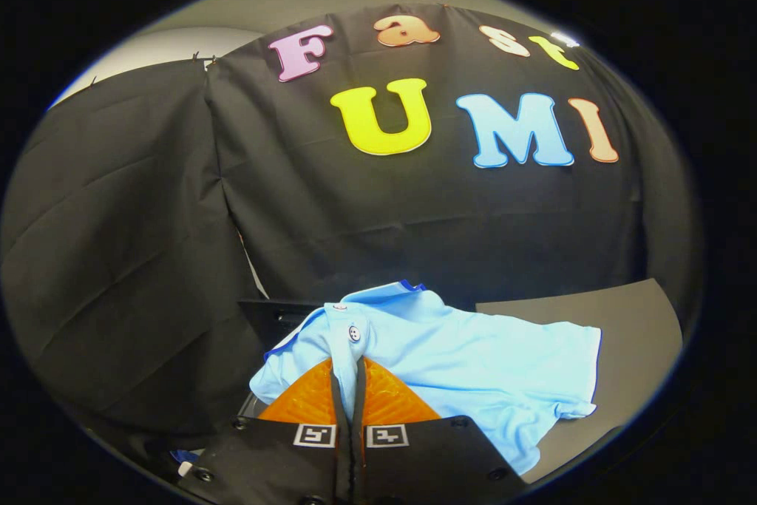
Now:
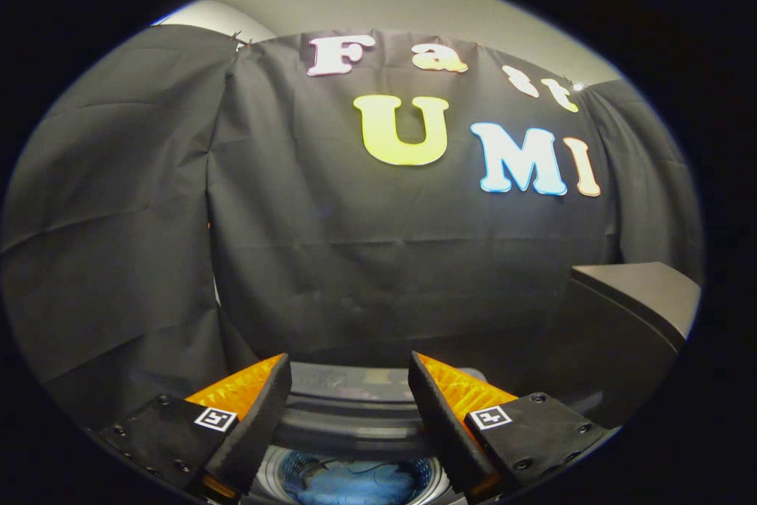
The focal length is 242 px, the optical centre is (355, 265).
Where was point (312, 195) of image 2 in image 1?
[316, 197]
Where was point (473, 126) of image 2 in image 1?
[459, 101]
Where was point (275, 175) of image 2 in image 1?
[280, 186]
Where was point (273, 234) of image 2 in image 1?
[292, 234]
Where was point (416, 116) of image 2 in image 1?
[395, 101]
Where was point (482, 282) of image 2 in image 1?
[484, 257]
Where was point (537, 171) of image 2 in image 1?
[537, 141]
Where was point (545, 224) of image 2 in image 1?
[552, 197]
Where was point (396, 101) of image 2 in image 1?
[370, 91]
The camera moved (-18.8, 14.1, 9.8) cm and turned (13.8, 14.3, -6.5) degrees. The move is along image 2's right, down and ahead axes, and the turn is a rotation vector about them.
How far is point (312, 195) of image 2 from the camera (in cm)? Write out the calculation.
In image 1: (316, 197)
Lens distortion: too large to triangulate
Estimated depth ≈ 70.0 cm
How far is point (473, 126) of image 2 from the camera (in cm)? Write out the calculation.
In image 1: (459, 101)
Lens distortion: too large to triangulate
Estimated depth ≈ 63.6 cm
